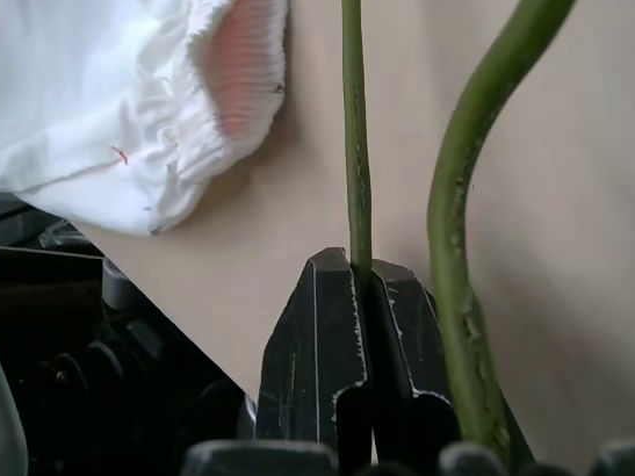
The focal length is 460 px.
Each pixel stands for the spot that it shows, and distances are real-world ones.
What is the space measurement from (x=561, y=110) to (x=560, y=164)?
0.013 meters

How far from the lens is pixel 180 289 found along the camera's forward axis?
201mm

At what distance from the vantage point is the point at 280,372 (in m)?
0.062

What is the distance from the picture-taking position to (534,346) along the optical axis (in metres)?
0.110

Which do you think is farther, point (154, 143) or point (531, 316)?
point (154, 143)

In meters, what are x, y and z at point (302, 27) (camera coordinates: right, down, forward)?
(-0.005, -0.069, 0.149)

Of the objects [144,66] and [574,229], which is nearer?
[574,229]

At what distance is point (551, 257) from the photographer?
0.108 m

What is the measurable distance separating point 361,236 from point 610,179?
0.060m

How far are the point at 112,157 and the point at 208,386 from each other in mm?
242

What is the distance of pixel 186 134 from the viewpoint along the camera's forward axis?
148mm

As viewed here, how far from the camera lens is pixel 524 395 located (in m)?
0.111

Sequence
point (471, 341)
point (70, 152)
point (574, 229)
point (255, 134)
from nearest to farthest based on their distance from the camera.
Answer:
point (471, 341), point (574, 229), point (255, 134), point (70, 152)

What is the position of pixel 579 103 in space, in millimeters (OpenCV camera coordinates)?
(60, -31, 104)

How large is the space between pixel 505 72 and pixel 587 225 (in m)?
0.063

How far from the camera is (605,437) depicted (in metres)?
0.102

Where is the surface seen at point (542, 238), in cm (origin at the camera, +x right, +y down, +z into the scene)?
(5.4, 0.0, 10.9)

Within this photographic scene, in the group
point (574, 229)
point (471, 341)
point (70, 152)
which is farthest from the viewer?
point (70, 152)

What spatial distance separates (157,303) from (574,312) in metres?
0.174

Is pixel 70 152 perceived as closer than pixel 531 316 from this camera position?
No

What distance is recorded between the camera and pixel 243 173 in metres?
0.167

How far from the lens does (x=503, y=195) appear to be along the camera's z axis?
0.114 meters
